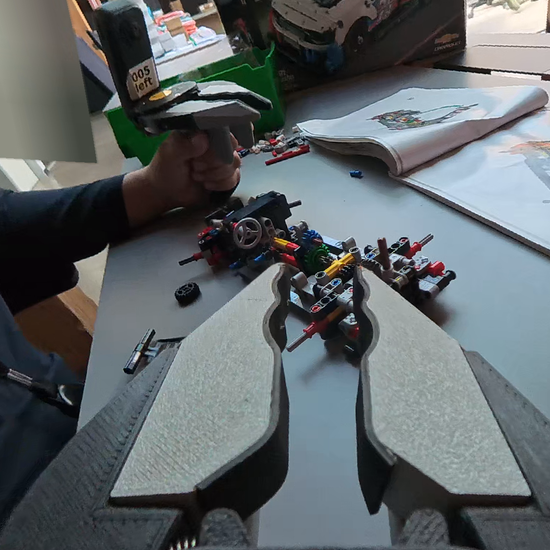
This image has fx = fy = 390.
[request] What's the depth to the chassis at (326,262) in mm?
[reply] 270
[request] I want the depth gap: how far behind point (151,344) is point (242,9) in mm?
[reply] 487
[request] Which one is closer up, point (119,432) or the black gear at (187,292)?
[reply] point (119,432)
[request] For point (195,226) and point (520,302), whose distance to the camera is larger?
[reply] point (195,226)
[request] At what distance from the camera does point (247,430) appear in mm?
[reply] 73
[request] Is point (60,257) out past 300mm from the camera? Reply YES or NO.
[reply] YES
